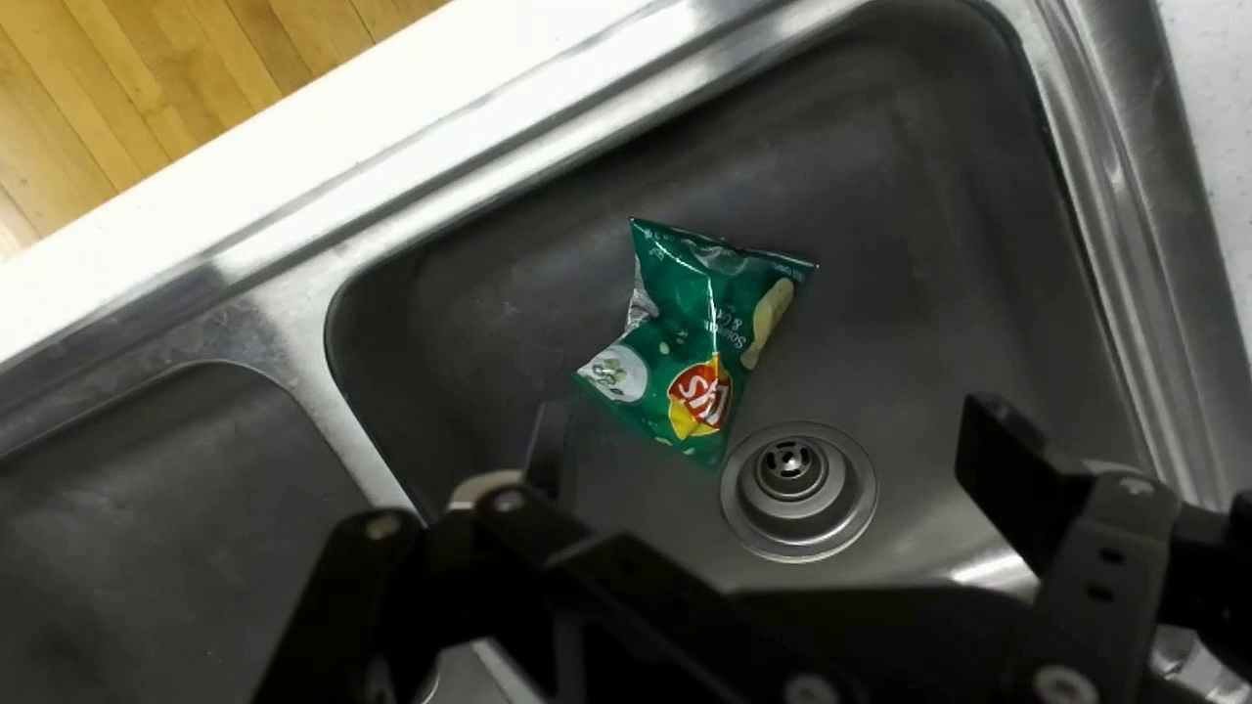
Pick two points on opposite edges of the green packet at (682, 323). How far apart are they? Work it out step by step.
Actual size ≈ 12.1 cm
Edge pixels: (634, 423), (723, 240)
Size in pixels = sqrt((723 - 634)^2 + (423 - 240)^2) = 203 px
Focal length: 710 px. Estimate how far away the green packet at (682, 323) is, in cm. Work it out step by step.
Distance = focal length * actual size / size in pixels = 710 * 12.1 / 203 = 42.3 cm
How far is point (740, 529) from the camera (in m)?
0.542
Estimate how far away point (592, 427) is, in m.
0.508
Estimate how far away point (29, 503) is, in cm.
53.9
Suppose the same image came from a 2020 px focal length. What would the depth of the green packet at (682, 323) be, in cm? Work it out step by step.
Distance = focal length * actual size / size in pixels = 2020 * 12.1 / 203 = 120.4 cm
